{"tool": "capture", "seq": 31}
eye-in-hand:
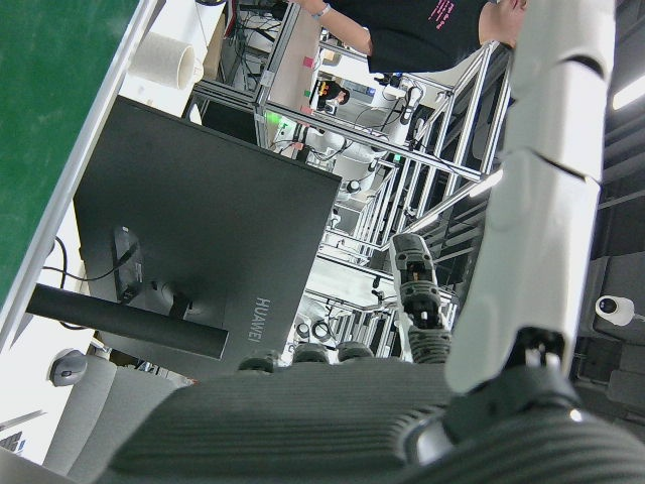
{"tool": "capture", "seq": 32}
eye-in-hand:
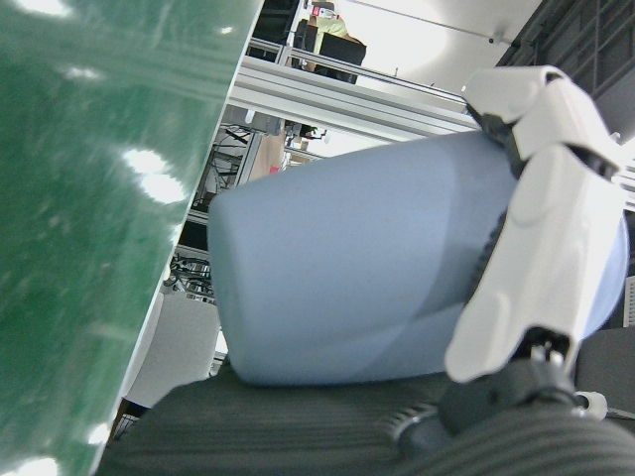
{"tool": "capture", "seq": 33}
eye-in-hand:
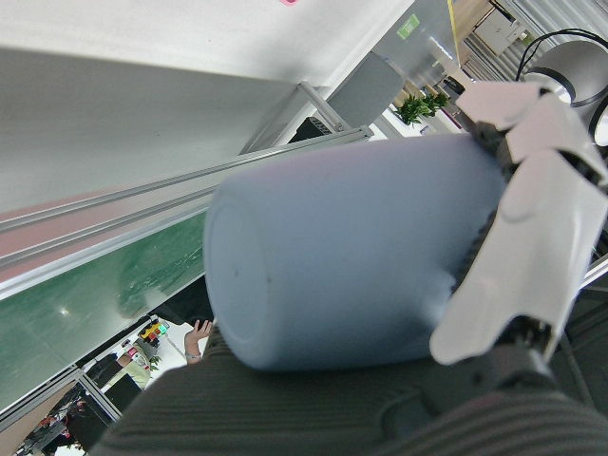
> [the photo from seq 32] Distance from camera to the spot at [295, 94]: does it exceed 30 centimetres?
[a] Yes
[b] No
a
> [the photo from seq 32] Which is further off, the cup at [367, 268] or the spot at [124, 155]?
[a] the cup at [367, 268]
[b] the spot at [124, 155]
b
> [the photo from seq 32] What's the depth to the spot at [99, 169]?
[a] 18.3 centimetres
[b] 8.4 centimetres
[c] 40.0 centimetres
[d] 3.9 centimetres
a
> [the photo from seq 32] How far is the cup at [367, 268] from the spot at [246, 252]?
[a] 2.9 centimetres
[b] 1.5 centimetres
a
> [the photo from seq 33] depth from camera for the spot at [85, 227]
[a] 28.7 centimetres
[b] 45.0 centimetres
a
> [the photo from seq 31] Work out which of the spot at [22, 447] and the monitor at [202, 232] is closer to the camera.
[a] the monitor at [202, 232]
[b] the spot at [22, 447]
a
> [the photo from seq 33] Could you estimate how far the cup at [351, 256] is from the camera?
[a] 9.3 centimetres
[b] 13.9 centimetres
a
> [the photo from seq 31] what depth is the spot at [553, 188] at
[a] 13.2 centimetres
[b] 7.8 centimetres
b
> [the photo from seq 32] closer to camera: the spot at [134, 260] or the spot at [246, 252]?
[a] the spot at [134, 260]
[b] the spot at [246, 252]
b
